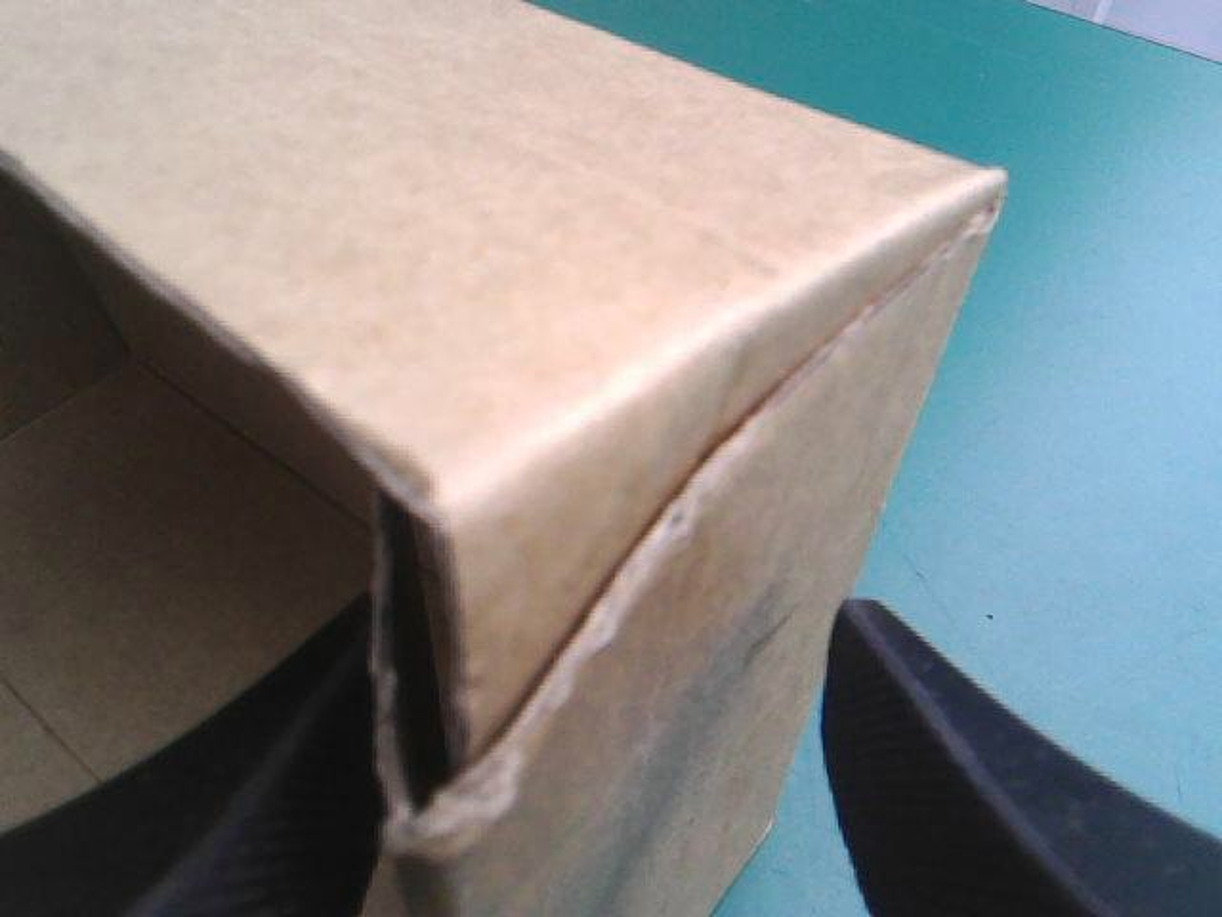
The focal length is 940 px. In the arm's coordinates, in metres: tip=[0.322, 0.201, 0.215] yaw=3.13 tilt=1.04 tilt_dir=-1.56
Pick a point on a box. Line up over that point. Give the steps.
Box: pixel (472, 262)
Where the gripper would land: (618, 662)
Error right in the image: about -0.012 m
Error up in the image: about 0.011 m
Image right, in the arm's axes = (cos(yaw), sin(yaw)) = (cos(3.13), sin(3.13)) = (-1.000, 0.012)
Image up, in the arm's axes = (-sin(yaw), cos(yaw)) = (-0.012, -1.000)
Move = error right * image right + error up * image up = -0.012 * (-1.000, 0.012) + 0.011 * (-0.012, -1.000) = (0.012, -0.011) m
New position = tip + move = (0.322, 0.201) + (0.012, -0.011) = (0.334, 0.190) m
Length of the move = sqrt(0.012^2 + (-0.011)^2) = 0.016 m
Already lined up (within 0.02 m)? 0.016 < 0.02, so yes
